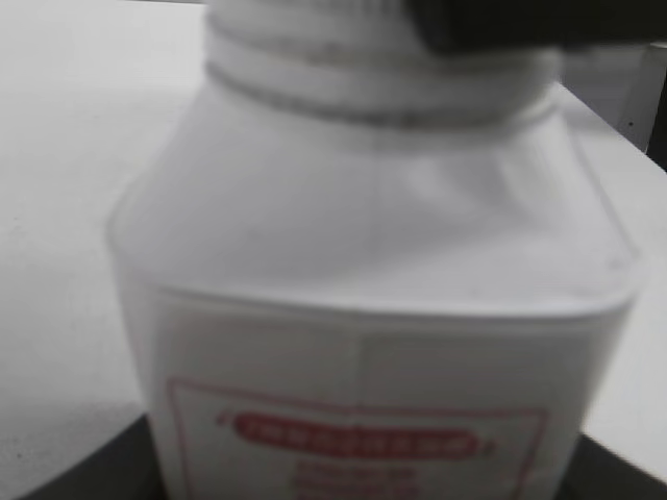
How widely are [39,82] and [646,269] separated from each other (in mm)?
364

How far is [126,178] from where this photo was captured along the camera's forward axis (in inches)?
9.43

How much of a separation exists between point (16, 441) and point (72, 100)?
9.65 inches

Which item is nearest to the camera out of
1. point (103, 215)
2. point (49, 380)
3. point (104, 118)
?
point (49, 380)

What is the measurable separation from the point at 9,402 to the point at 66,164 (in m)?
0.144

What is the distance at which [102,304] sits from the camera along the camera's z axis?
0.170 m

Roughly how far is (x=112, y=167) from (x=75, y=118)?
0.233 feet

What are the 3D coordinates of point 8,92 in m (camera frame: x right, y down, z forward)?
(-0.206, -0.089, 0.328)

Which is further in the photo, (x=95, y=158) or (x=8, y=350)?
(x=95, y=158)

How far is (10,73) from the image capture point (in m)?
0.358

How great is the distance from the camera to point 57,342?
15.6 cm

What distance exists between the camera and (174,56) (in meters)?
0.395

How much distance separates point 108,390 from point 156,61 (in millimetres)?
305

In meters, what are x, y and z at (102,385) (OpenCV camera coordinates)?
(-0.064, 0.042, 0.143)

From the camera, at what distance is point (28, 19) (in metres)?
0.488

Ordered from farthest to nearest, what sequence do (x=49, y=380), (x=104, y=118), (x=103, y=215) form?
(x=104, y=118), (x=103, y=215), (x=49, y=380)

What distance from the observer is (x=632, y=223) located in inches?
8.66

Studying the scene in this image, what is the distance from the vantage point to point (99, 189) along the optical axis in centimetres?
23.1

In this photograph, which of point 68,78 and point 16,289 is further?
point 68,78

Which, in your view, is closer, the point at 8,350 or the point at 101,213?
the point at 8,350

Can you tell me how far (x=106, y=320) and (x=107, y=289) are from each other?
16mm

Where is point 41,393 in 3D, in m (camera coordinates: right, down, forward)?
(-0.079, 0.043, 0.140)

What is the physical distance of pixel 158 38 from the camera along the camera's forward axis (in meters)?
0.439
